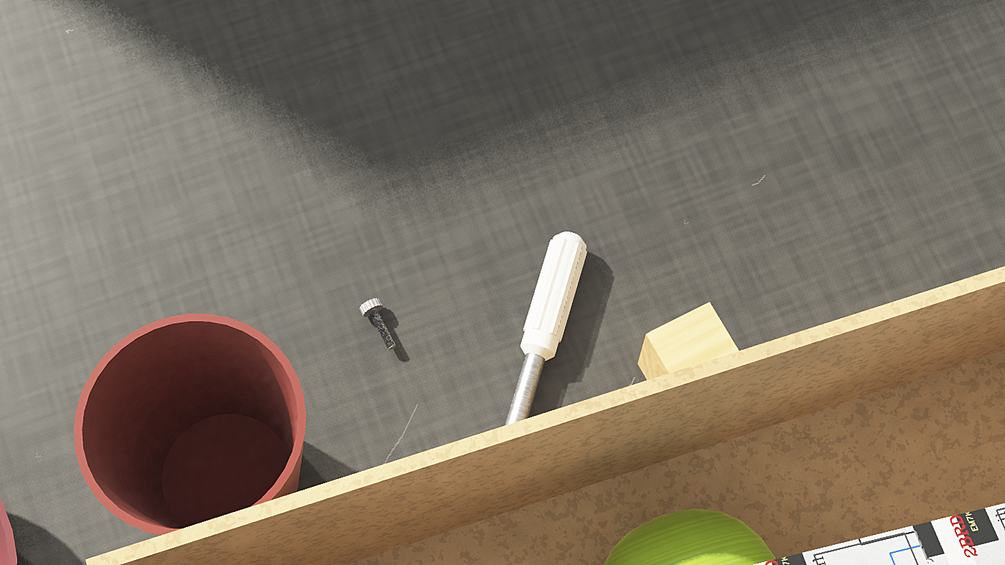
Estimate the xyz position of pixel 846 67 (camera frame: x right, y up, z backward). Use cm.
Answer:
(15.9, 9.9, -73.3)

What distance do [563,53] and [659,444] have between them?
0.666 ft

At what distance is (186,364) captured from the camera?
625mm

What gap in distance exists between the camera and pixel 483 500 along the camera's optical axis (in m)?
0.622

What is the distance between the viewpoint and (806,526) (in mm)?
655

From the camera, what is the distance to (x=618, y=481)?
0.661m

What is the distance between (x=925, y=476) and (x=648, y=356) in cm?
12.7

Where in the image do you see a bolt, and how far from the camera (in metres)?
[372,312], 0.683 metres

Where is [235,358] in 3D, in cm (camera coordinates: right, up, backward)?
(-10.4, -3.0, -62.0)

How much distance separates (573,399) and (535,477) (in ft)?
0.230

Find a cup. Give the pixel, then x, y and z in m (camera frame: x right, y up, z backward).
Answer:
(190, 423), at (-0.131, -0.059, -0.666)

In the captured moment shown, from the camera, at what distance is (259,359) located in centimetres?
60.9

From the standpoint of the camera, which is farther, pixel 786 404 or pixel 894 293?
pixel 894 293

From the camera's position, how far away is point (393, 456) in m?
0.668

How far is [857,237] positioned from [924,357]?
0.262 ft

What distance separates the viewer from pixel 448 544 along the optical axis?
652 millimetres

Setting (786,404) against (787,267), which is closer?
(786,404)

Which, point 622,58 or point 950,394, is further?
point 622,58

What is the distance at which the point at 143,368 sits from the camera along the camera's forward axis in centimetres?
61.1
